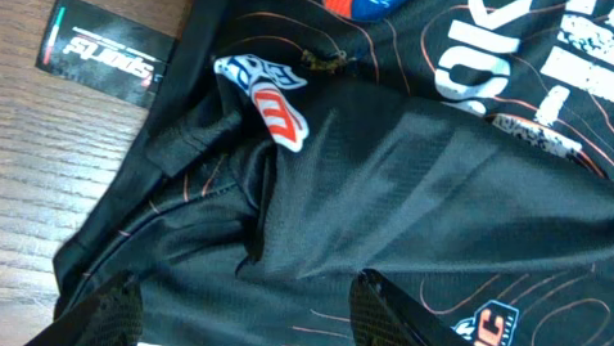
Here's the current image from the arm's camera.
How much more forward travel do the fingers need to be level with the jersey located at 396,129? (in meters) 0.067 metres
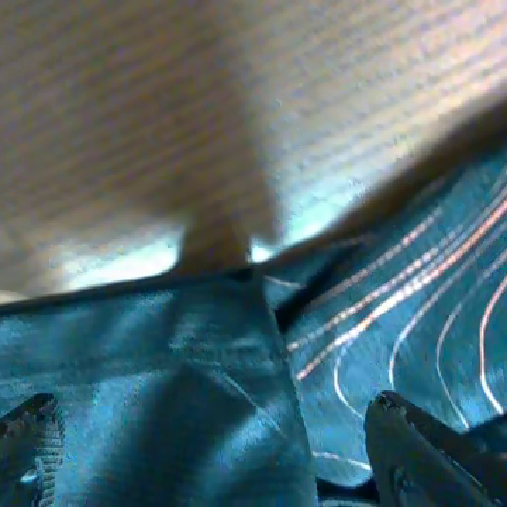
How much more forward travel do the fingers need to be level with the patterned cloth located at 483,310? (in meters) 0.029 metres
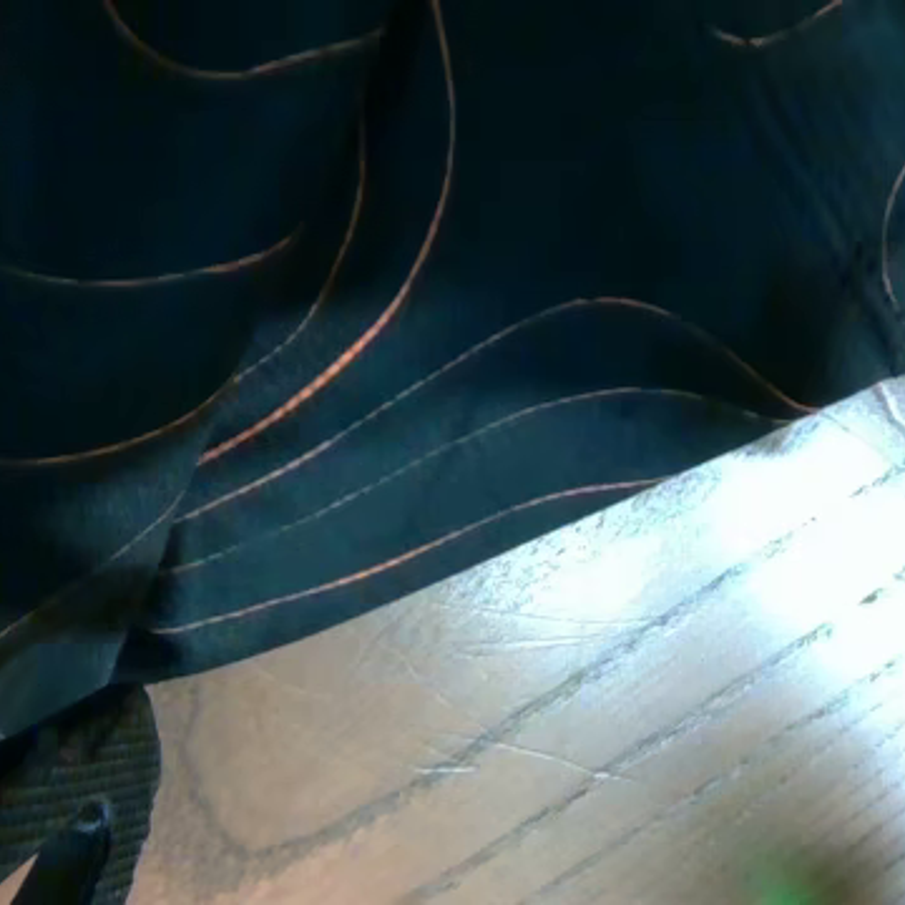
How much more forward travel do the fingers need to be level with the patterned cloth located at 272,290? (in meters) 0.011 metres
